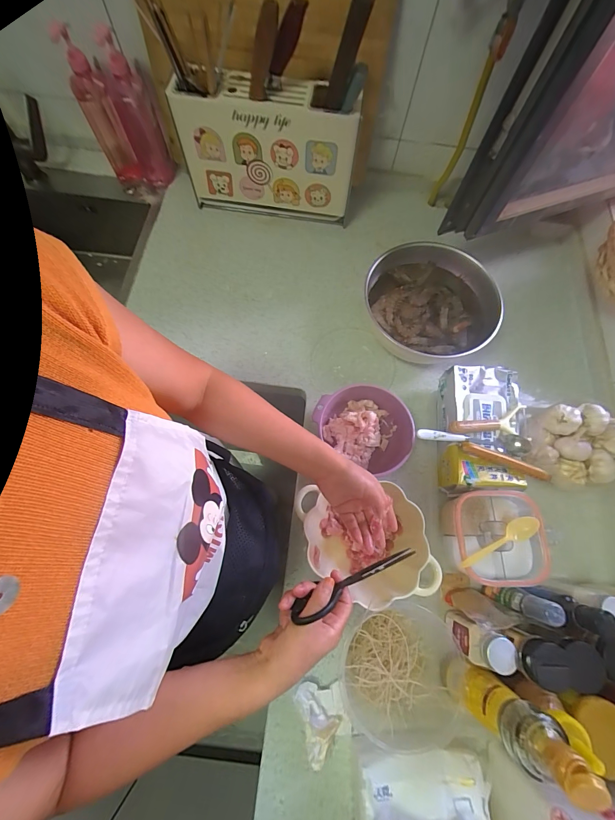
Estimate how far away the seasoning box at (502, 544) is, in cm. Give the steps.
Edge pixels: (443, 539), (547, 540)
True size ≈ 16.7 cm
Size in pixels = sqrt((547 - 443)^2 + (540 - 539)^2) = 104 px
Focal length ≈ 330 px
Distance from the camera = focal length * true size / size in pixels = 330 * 16.7 / 104 = 53.0 cm
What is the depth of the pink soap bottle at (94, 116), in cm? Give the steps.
Edge pixels: (54, 22), (138, 188)
True size ≈ 39.3 cm
Size in pixels = sqrt((138 - 54)^2 + (188 - 22)^2) = 186 px
Distance from the camera = focal length * true size / size in pixels = 330 * 39.3 / 186 = 69.7 cm
